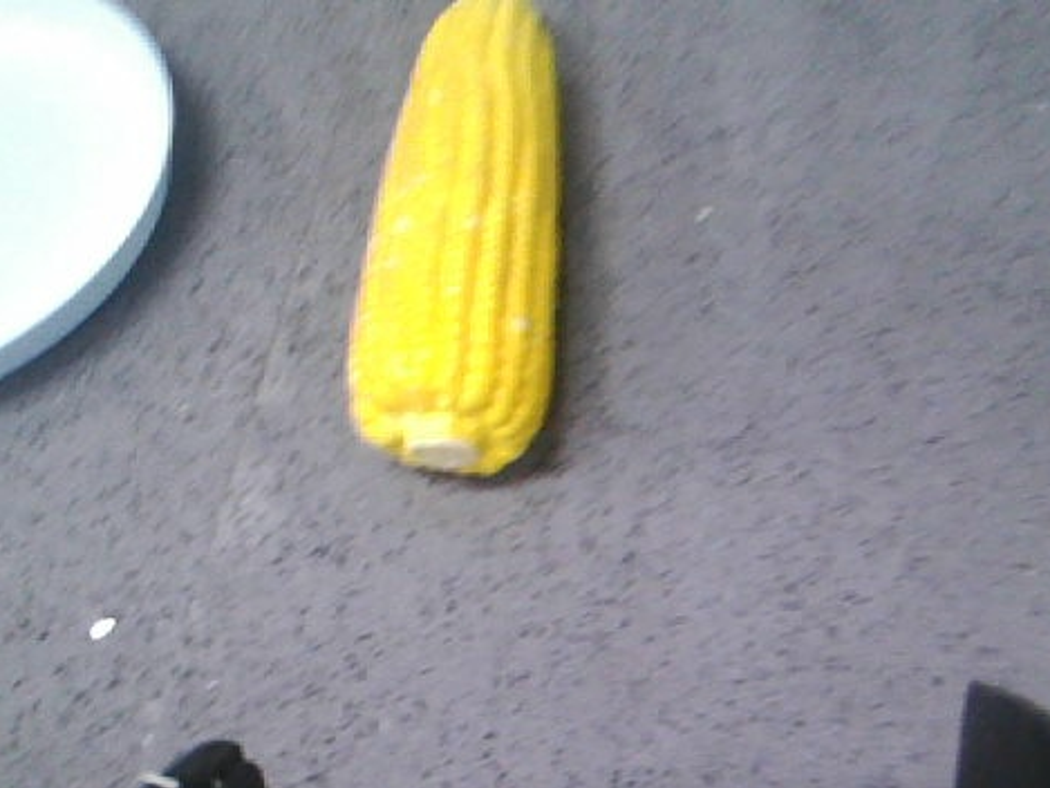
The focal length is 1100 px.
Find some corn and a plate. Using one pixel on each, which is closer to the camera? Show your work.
Corn: pixel (453, 334), depth ≈ 26.7 cm
Plate: pixel (30, 106), depth ≈ 36.2 cm
Depths: 26.7 < 36.2
Answer: corn
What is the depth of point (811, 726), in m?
0.26
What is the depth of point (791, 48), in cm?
37.5
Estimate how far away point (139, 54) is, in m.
0.35
